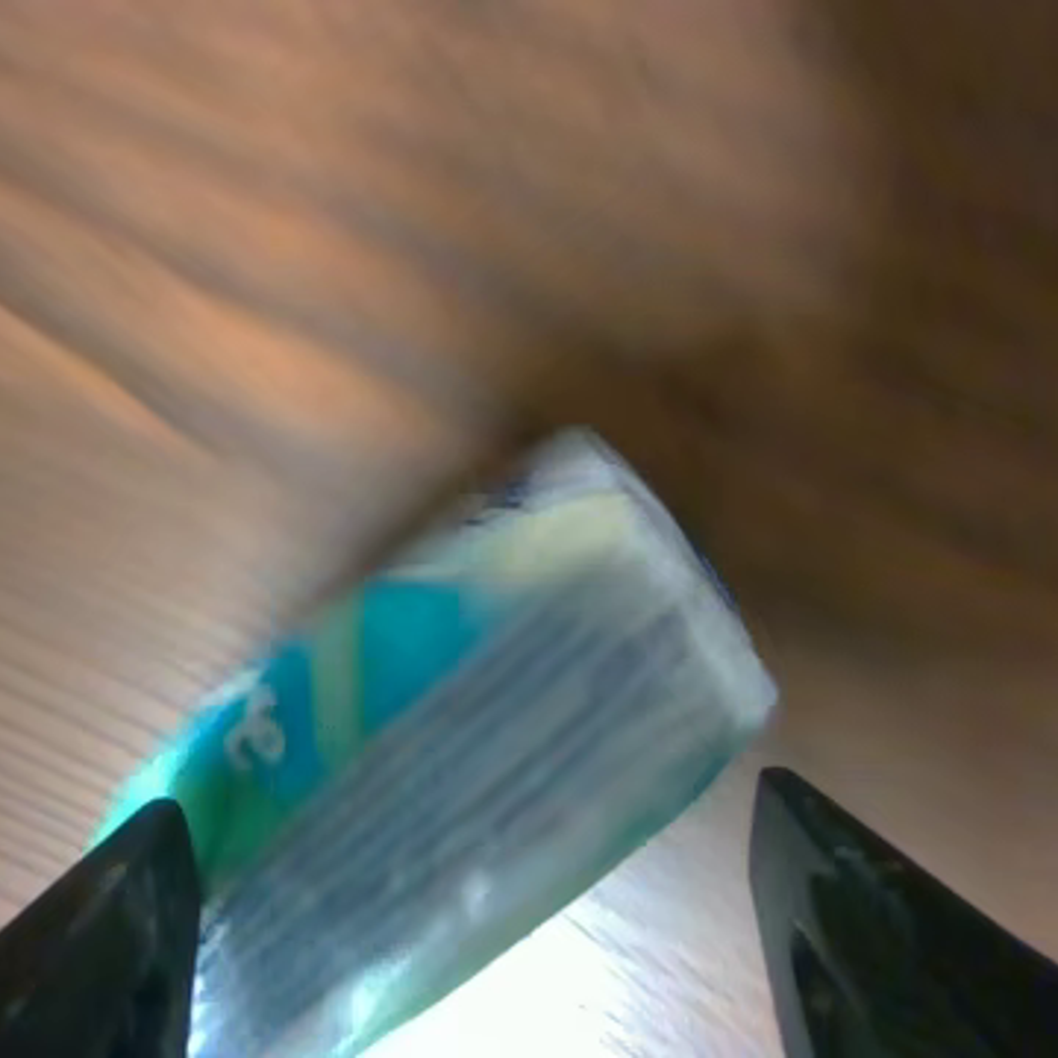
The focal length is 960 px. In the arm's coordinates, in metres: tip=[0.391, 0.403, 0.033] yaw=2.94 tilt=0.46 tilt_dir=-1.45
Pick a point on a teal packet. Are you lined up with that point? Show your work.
Teal packet: pixel (489, 721)
Spot straight below the gripper: (450, 870)
Gap right in the image ≈ 0.004 m
Gap up in the image ≈ 0.015 m
Image right, in the arm's axes = (cos(yaw), sin(yaw)) = (cos(2.94), sin(2.94)) = (-0.980, 0.200)
Image up, in the arm's axes = (-sin(yaw), cos(yaw)) = (-0.200, -0.980)
Move = gap right × image right + gap up × image up = 0.004 × (-0.980, 0.200) + 0.015 × (-0.200, -0.980) = (-0.007, -0.014) m
Goal = tip + move = (0.391, 0.403) + (-0.007, -0.014) = (0.384, 0.389) m
Distance to move = √((-0.007)² + (-0.014)²) = 0.016 m
Lined up (within 0.02 m)? 0.016 < 0.02, so yes
